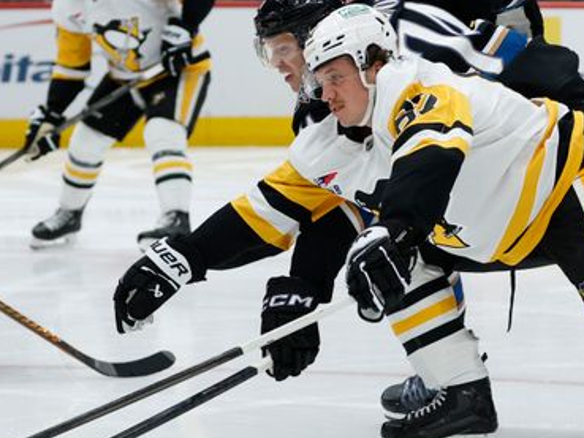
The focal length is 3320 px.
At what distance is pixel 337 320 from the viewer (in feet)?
28.9

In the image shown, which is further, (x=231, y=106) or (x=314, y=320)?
(x=231, y=106)

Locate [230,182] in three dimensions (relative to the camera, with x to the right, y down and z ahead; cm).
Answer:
(-27, -16, 1436)

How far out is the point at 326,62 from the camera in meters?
5.37

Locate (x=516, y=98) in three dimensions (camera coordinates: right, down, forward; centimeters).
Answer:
(38, -20, 559)

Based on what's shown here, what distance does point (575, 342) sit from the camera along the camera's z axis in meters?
8.20

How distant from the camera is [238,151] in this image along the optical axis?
16.7m

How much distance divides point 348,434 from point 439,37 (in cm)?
83

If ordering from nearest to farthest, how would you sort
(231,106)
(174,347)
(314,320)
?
(314,320)
(174,347)
(231,106)

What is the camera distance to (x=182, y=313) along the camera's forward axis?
9.07 meters

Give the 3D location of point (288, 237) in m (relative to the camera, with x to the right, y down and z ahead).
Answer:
(-0.01, 0.04, 6.15)

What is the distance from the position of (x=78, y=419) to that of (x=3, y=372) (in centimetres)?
233

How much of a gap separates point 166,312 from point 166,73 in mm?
2460

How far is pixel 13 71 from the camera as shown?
16.8 metres

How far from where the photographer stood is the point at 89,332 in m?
8.55

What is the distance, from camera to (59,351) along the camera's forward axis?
26.9 ft

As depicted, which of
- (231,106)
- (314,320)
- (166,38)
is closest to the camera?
(314,320)

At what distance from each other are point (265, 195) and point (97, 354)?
81.2 inches

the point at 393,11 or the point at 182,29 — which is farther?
the point at 182,29

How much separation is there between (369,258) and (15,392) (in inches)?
96.4

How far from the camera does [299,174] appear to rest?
6075 millimetres

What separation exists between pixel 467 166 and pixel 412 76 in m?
0.20
